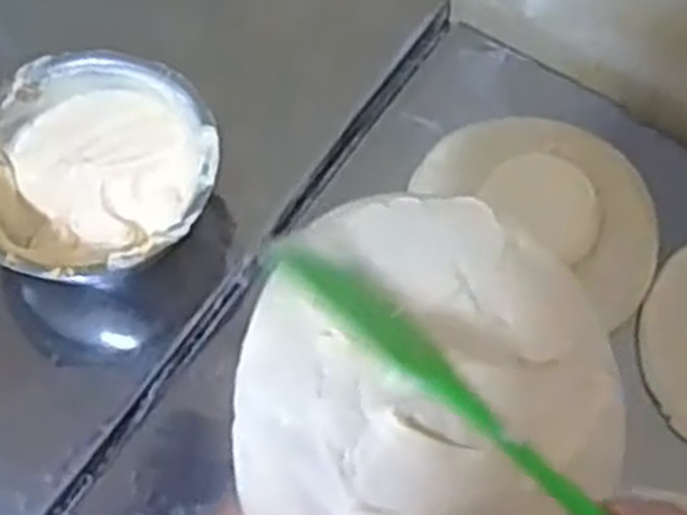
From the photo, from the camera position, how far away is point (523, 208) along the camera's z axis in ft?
2.61

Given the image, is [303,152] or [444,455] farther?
[303,152]

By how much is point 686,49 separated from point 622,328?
0.23 meters

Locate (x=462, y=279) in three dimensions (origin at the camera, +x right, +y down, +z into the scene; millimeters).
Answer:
(51, 9, 433)

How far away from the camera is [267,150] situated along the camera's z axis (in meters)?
0.85

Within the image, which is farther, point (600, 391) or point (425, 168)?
point (425, 168)

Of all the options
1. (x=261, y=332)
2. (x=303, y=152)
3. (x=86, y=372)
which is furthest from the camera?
(x=303, y=152)

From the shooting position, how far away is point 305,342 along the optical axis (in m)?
0.38

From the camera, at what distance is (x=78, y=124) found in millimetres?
805

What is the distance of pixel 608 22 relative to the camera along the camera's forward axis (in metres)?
0.84

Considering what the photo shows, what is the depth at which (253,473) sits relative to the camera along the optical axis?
1.219 feet

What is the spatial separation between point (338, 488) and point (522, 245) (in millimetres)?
151

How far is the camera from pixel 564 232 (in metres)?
0.79

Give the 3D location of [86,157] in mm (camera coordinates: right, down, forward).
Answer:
(-199, -77, 775)

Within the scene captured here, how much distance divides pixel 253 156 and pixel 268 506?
1.680 ft

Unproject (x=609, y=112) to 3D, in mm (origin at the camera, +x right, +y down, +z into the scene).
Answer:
(237, -129, 912)

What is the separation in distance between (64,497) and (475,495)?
0.39 meters

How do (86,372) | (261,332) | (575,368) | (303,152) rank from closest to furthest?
(261,332), (575,368), (86,372), (303,152)

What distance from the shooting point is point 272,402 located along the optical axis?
1.237 feet

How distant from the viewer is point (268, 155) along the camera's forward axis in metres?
0.85

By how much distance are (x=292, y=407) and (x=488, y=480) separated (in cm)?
9.3

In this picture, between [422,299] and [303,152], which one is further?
[303,152]

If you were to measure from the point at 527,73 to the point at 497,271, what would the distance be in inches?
19.65
